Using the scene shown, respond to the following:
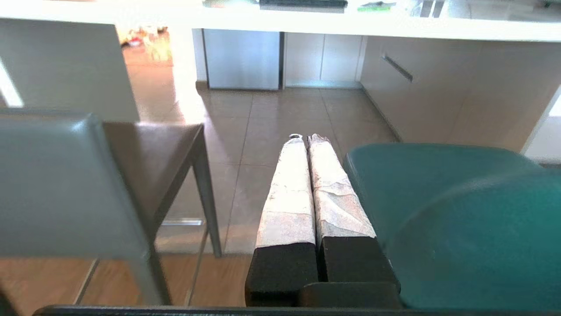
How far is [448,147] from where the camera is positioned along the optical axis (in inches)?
25.49

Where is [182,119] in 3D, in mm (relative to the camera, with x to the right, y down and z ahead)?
(-726, -303, 2071)

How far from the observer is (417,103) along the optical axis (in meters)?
1.55

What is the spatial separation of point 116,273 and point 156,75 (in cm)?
225.6

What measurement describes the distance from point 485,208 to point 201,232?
113.3 cm

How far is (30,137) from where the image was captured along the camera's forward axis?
1.072 feet

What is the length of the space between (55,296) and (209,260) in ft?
1.69

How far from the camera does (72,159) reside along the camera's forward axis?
347 mm

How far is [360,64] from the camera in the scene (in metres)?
2.51

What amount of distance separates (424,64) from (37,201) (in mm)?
1635

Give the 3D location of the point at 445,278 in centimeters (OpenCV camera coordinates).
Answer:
(19.7, 14.2, 34.0)

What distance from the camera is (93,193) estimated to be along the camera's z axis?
14.93 inches

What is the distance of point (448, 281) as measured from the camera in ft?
1.11

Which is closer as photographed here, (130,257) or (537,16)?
(130,257)

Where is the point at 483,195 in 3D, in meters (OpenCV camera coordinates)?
(0.182, 0.031, 0.257)

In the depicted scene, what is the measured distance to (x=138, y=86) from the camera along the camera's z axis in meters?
2.56

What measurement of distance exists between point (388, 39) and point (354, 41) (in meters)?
0.50

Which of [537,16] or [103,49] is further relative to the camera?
[103,49]

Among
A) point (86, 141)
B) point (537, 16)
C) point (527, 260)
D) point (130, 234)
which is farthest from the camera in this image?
point (537, 16)

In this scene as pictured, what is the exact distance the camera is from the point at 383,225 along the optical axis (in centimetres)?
46.1

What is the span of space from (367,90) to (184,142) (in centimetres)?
200.7

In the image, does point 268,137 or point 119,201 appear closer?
point 119,201

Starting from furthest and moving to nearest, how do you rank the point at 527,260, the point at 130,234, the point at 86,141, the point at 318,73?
the point at 318,73 > the point at 130,234 > the point at 86,141 > the point at 527,260
